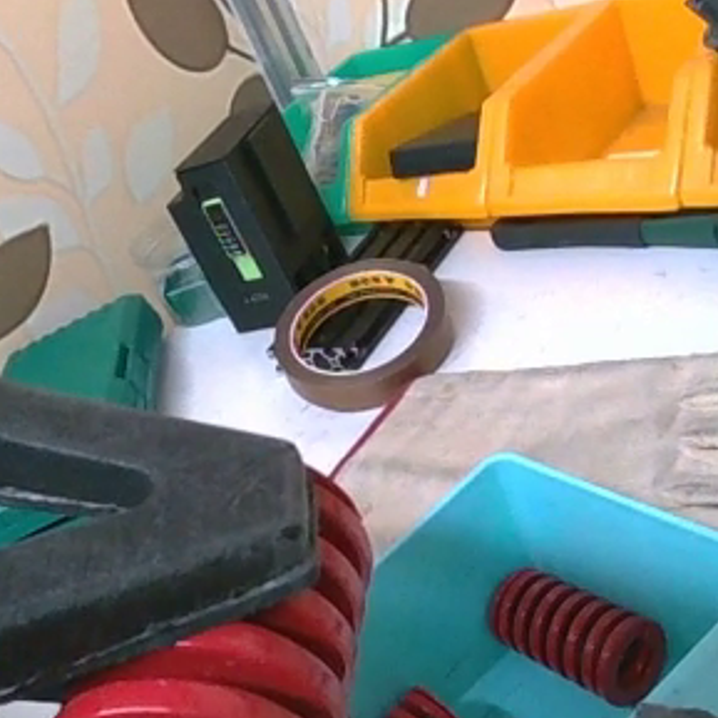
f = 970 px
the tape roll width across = 97 millimetres.
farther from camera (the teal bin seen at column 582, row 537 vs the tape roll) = The tape roll.
